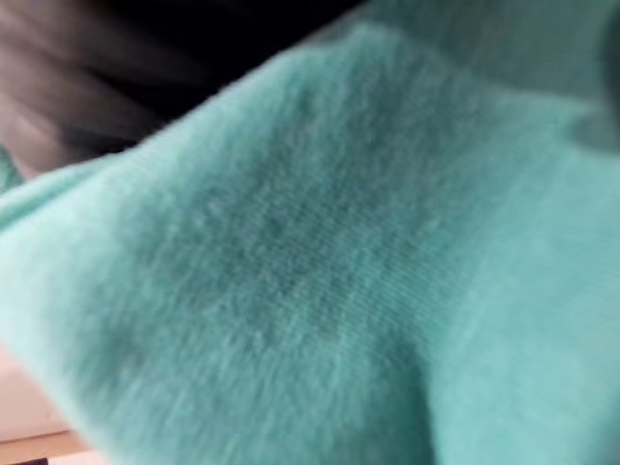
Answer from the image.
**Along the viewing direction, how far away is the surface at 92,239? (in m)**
The surface at 92,239 sits about 0.038 meters away.

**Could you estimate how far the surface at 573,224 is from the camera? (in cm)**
Approximately 4.3 centimeters.

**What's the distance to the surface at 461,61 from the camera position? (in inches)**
Looks like 1.7 inches.

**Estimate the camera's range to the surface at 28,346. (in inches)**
1.4 inches or so.

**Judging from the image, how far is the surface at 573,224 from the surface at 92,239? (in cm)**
I'd say 6.7 centimeters.

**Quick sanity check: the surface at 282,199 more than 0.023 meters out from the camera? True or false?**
True.

